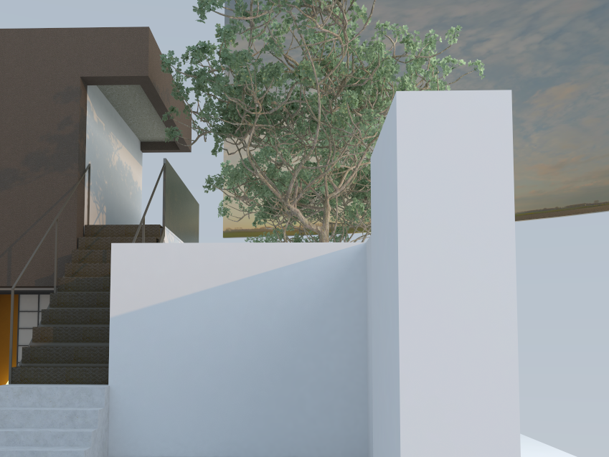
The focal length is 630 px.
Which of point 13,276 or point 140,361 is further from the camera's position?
point 13,276

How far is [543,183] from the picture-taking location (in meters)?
18.6

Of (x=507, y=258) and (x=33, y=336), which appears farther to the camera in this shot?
(x=33, y=336)

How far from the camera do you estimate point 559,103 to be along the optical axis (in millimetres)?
18745

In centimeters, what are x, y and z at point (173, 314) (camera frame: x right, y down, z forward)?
(-138, 91, 659)

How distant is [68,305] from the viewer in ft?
25.5

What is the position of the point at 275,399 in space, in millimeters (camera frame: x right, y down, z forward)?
(-304, 1773, 6445)

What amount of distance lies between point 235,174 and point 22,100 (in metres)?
3.23

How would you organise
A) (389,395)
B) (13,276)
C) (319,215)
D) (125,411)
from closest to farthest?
(389,395)
(125,411)
(13,276)
(319,215)

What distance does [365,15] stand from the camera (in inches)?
286

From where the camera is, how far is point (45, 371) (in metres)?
6.65

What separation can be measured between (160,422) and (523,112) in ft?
52.6

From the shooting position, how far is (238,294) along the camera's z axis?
6638 mm

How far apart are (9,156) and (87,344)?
11.4ft

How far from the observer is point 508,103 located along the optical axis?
2783mm

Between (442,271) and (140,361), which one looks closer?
(442,271)

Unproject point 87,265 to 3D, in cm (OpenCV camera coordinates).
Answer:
(-290, 48, 835)

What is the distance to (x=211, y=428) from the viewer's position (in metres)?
6.38

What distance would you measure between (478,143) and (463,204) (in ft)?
0.87

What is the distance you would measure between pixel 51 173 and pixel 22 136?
697 mm

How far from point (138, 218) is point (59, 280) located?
442 centimetres

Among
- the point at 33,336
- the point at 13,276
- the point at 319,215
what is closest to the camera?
the point at 33,336

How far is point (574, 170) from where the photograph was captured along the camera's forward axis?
18.2m
